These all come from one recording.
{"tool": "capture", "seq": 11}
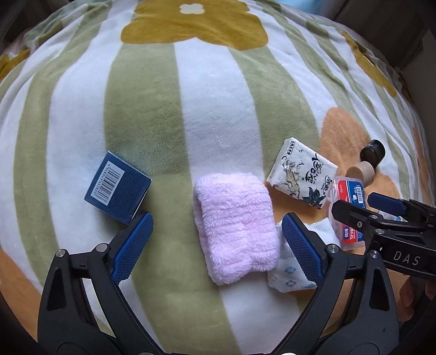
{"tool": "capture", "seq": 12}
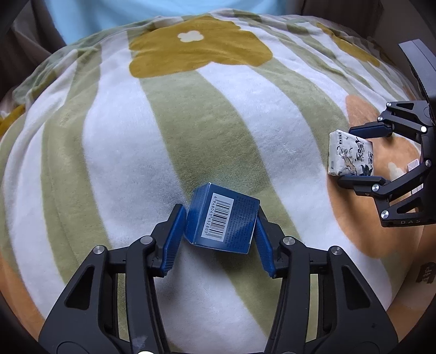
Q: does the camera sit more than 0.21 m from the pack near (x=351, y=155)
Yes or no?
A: No.
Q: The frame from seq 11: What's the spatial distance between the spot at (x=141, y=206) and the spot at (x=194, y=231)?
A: 0.048 m.
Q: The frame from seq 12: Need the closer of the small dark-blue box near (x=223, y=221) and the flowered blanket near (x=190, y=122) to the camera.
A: The small dark-blue box.
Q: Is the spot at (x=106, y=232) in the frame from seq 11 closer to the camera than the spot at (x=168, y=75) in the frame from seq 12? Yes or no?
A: Yes.
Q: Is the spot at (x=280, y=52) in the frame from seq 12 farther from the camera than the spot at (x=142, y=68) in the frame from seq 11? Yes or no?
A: Yes.
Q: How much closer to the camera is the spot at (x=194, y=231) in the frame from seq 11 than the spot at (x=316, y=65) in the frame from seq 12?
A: 0.112 m.
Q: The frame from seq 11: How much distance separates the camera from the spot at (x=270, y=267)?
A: 0.102 m.
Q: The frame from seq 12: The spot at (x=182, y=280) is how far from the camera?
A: 0.101 m.
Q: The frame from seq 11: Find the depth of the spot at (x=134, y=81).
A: 0.136 m.
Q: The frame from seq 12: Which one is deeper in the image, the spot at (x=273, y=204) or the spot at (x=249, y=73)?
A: The spot at (x=249, y=73).
